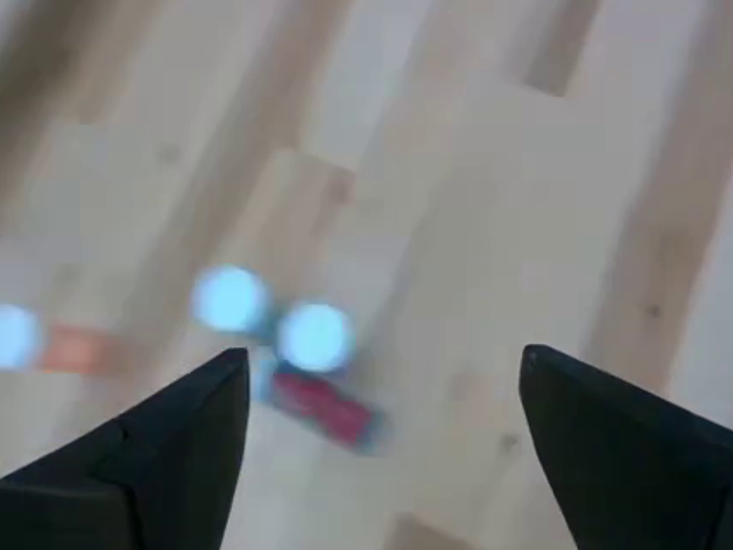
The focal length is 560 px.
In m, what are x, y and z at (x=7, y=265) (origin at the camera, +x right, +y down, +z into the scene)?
(-0.198, -0.005, 0.295)

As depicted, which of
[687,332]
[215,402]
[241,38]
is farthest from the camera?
[241,38]

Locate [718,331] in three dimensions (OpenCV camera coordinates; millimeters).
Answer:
(164, 26, 269)

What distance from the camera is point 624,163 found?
292mm

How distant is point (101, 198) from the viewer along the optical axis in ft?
0.992

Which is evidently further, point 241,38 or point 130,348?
point 241,38

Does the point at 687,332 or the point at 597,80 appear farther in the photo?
the point at 597,80

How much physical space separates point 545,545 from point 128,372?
214 millimetres

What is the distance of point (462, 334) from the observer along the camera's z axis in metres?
0.275

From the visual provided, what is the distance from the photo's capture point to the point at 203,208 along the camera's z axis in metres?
0.298

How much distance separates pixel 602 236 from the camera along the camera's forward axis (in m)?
0.283

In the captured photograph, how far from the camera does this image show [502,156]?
29.6 centimetres

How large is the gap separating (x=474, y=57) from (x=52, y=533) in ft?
1.027

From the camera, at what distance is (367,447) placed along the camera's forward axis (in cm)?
26.3

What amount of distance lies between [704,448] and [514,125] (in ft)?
0.839

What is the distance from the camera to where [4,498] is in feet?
0.127

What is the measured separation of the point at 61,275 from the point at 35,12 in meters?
0.146

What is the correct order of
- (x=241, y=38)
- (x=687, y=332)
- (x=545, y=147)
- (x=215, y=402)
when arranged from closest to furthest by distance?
(x=215, y=402) < (x=687, y=332) < (x=545, y=147) < (x=241, y=38)

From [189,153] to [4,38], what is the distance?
0.111 metres

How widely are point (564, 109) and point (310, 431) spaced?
21.1 centimetres

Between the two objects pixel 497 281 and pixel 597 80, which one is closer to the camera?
pixel 497 281

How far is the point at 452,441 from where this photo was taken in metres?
0.263

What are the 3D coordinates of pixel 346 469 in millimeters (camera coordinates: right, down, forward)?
(-10, 91, 262)
